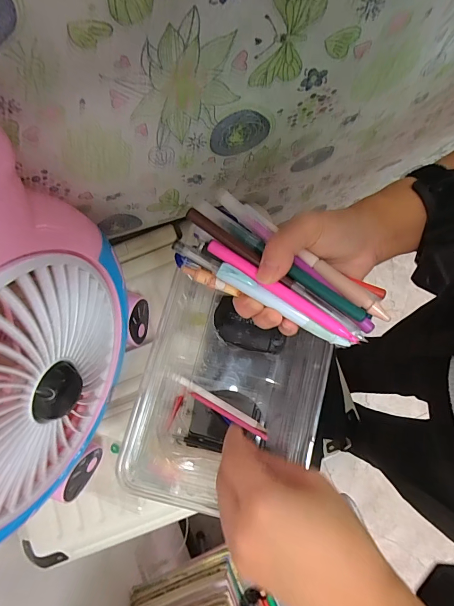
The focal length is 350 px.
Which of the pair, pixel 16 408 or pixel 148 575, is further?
pixel 148 575

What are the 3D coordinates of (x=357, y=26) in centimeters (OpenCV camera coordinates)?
(7.1, -15.1, 19.1)

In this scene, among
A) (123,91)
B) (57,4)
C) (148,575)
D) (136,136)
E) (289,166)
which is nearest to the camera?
(57,4)

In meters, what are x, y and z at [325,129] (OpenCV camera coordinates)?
(0.079, -0.140, 0.282)

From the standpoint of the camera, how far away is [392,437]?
654mm

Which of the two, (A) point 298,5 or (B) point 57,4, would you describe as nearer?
(B) point 57,4

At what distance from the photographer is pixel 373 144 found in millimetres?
370

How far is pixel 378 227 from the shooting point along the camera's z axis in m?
0.258

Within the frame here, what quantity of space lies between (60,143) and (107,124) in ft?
0.112

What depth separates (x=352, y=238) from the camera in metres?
0.251

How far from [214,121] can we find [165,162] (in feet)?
0.151

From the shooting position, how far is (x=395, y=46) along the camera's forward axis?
206 mm

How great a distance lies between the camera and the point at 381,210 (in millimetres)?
262

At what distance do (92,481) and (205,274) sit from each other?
263 millimetres

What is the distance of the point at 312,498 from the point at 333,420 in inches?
7.39

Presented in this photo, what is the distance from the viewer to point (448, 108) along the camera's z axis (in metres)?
0.357

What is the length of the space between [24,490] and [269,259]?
0.241 m

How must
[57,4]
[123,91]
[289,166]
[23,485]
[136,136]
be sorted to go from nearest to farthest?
1. [57,4]
2. [123,91]
3. [136,136]
4. [23,485]
5. [289,166]

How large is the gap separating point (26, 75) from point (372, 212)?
0.756 feet

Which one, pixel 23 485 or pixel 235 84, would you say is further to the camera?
pixel 23 485

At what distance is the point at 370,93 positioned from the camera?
0.248 meters

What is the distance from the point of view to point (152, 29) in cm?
16.9

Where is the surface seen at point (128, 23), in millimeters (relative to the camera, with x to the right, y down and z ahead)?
(-45, -128, 160)
